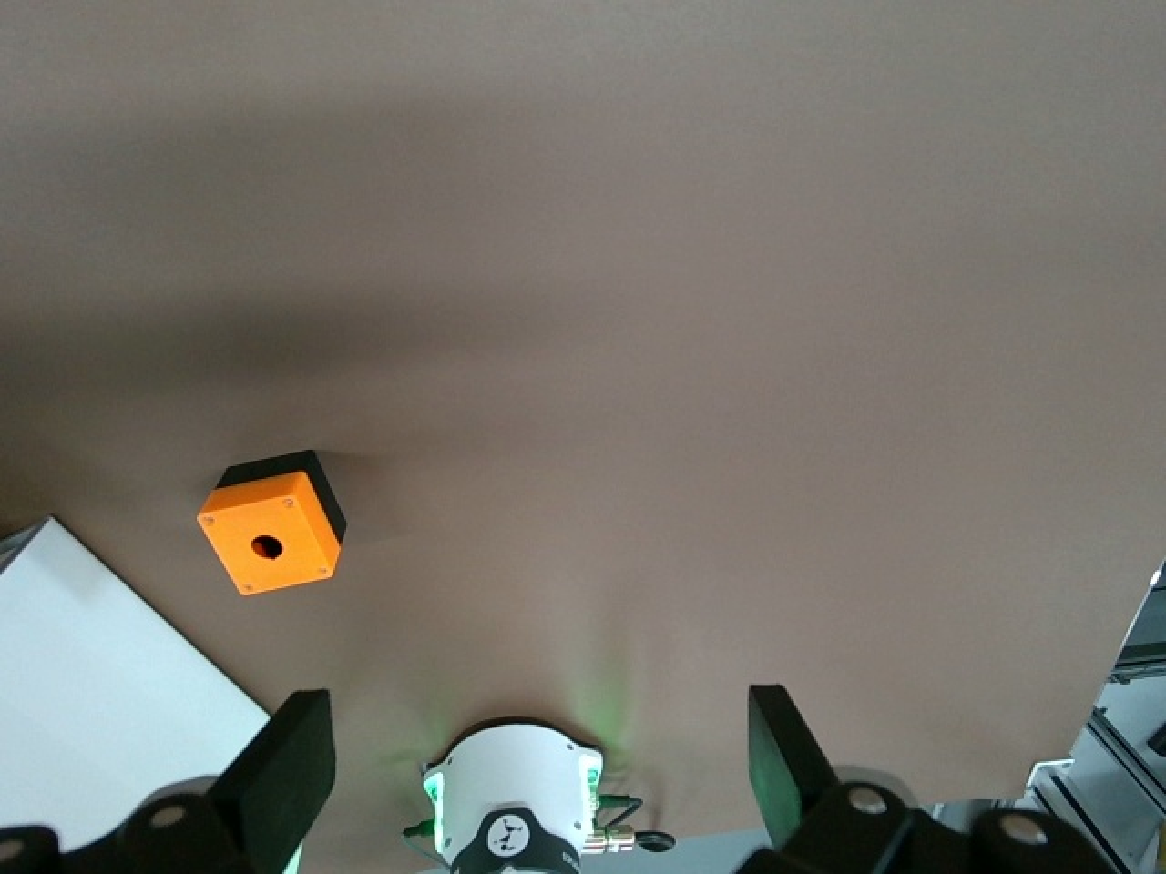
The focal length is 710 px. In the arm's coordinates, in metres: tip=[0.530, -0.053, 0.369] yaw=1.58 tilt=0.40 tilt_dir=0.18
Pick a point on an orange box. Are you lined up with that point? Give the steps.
Orange box: pixel (274, 519)
Going straight down, the gripper lands at: (523, 264)
Gap right in the image: about -0.185 m
Gap up in the image: about -0.157 m
Image right, in the arm's axes = (cos(yaw), sin(yaw)) = (cos(1.58), sin(1.58)) = (-0.009, 1.000)
Image up, in the arm's axes = (-sin(yaw), cos(yaw)) = (-1.000, -0.009)
Move = gap right * image right + gap up * image up = -0.185 * (-0.009, 1.000) + (-0.157) * (-1.000, -0.009) = (0.159, -0.184) m
Goal = tip + move = (0.530, -0.053) + (0.159, -0.184) = (0.689, -0.237) m
Length of the move = sqrt(0.159^2 + (-0.184)^2) = 0.243 m
Lined up (within 0.02 m)? 0.243 >= 0.02, so no
